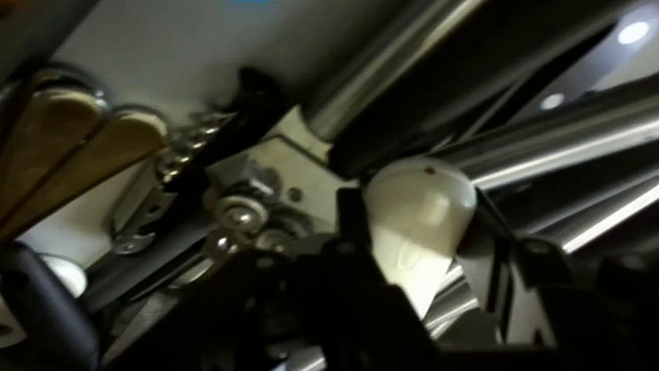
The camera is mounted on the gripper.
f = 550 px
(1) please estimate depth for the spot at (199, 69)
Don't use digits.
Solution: one hundred seventy-nine millimetres
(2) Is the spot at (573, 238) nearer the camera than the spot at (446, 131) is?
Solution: nope
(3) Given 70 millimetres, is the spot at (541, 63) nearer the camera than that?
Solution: nope
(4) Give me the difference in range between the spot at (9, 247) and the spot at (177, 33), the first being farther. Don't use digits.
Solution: seventy-three millimetres
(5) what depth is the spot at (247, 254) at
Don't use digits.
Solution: one hundred twenty-one millimetres
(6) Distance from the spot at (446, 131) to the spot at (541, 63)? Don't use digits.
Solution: thirty-eight millimetres
